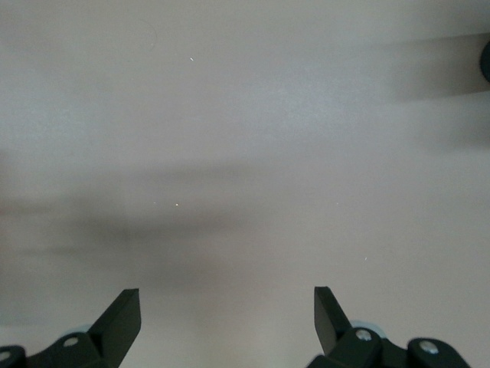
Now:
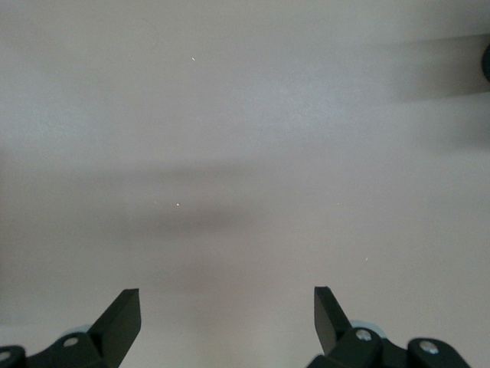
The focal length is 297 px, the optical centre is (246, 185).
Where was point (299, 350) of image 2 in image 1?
[299, 350]
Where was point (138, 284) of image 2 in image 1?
[138, 285]
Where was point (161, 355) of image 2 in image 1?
[161, 355]
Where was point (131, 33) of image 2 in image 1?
[130, 34]
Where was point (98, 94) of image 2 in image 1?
[97, 95]
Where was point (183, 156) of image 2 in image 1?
[182, 157]
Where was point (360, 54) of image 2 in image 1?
[359, 54]
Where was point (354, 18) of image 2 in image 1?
[352, 18]
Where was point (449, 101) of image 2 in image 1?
[448, 100]
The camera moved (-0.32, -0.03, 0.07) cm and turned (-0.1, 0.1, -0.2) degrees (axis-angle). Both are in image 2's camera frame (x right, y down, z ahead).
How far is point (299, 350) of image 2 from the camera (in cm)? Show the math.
Same point in image 1: (299, 350)
Lens distortion: small
Corrected for the turn = (299, 350) rotated by (0.1, -0.1, 0.2) degrees = (298, 349)
Parallax in x = 298 - 299 = -1 px, too small to triangulate
Estimated depth ≈ 63.4 cm
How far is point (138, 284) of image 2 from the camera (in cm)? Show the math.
Same point in image 1: (138, 285)
Lens distortion: small
Corrected for the turn = (138, 285) rotated by (0.1, -0.1, 0.2) degrees = (137, 284)
Parallax in x = 137 - 138 = -1 px, too small to triangulate
Estimated depth ≈ 62.3 cm
